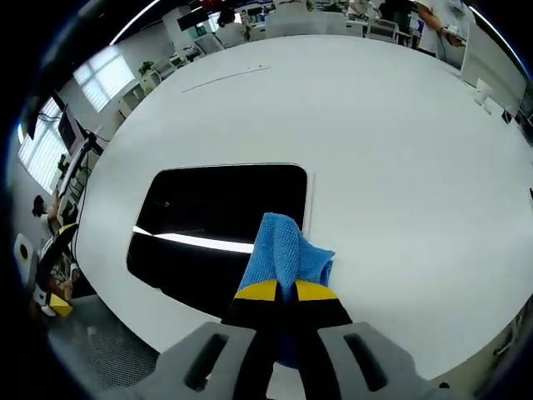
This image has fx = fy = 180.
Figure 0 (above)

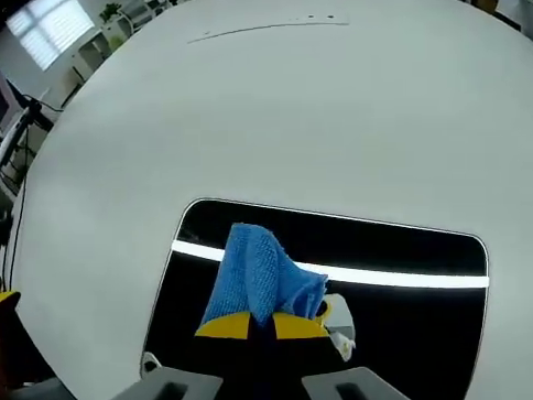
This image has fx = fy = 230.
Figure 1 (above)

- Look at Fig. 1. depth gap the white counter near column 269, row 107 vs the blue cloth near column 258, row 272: 113 mm
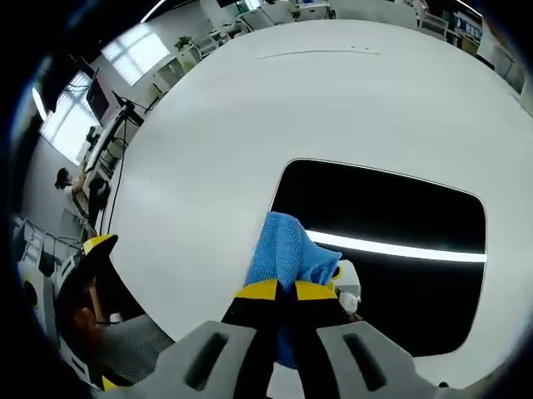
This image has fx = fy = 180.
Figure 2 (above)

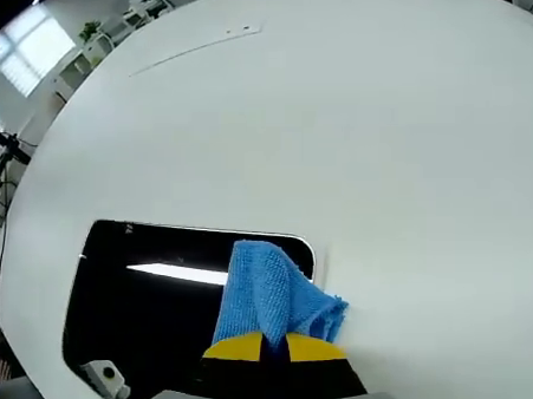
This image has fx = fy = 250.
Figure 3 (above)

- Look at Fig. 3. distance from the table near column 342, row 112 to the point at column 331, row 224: 104 mm
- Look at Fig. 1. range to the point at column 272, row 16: 363 mm
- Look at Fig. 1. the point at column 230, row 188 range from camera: 184 mm
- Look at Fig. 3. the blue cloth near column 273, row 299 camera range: 103 mm
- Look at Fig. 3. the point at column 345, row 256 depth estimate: 136 mm
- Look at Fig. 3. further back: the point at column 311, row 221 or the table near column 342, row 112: The table near column 342, row 112
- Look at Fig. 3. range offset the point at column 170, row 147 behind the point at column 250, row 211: 68 mm
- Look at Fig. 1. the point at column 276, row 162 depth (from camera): 188 mm
